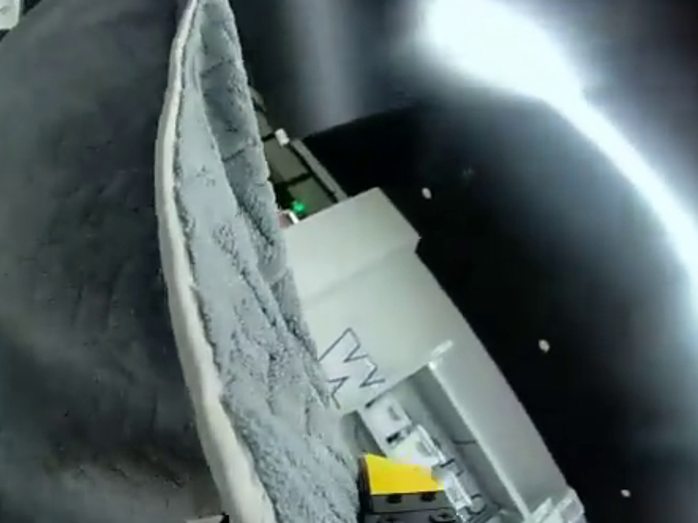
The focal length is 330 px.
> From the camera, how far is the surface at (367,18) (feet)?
2.1 feet
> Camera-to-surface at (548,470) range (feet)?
7.4 feet
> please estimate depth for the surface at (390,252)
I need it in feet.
10.1 feet
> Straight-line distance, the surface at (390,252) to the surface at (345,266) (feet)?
1.5 feet
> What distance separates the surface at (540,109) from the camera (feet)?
5.1 feet
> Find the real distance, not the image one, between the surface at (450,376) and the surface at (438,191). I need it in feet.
5.2 feet
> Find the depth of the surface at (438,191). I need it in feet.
8.7 feet
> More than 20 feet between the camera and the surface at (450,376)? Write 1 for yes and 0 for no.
0
